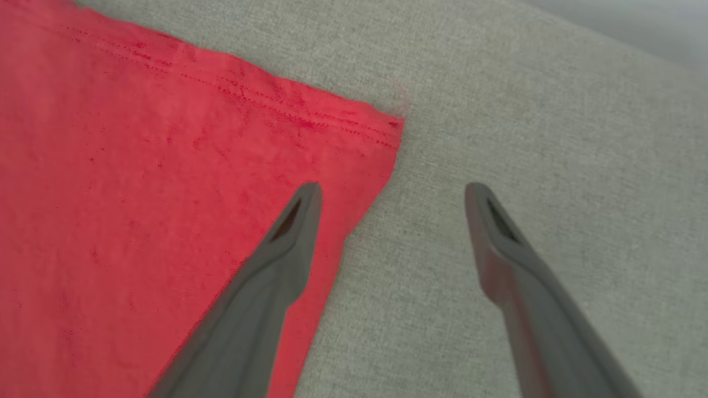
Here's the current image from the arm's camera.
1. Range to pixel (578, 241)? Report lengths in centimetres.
18.6 cm
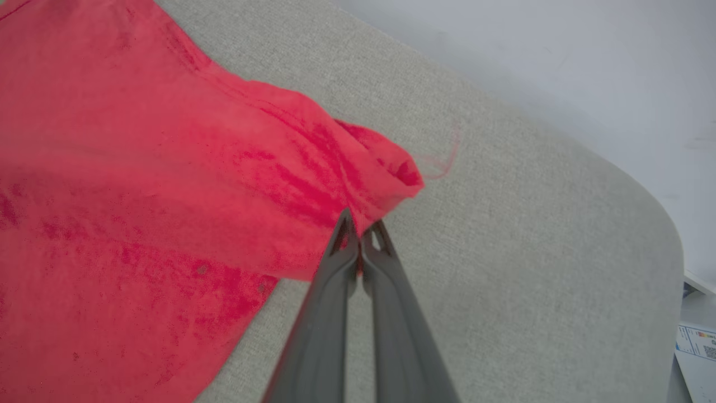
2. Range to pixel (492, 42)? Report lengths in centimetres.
34.3 cm
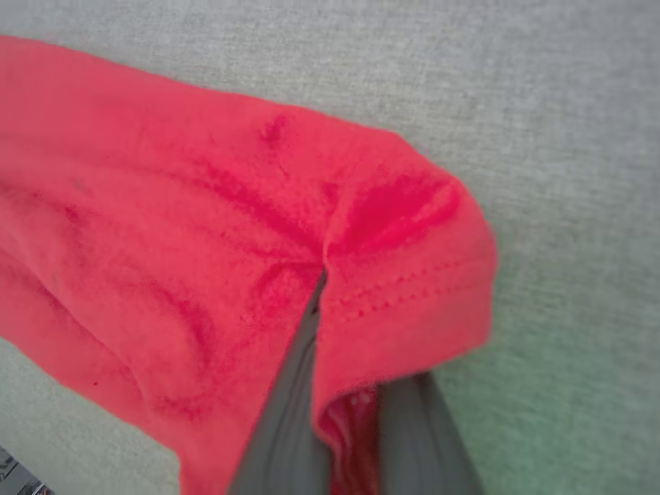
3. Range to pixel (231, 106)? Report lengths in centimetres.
12.4 cm
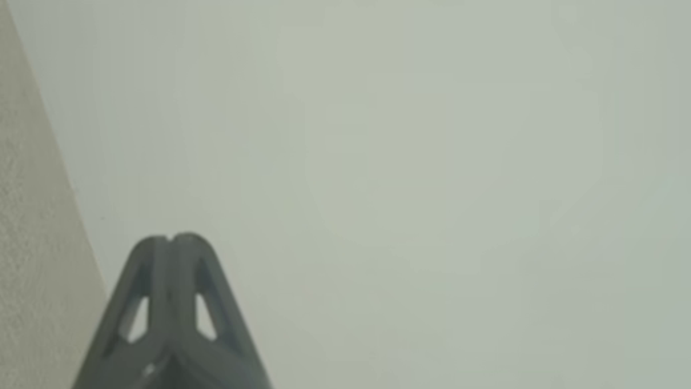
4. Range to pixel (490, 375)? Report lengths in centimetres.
87.1 cm
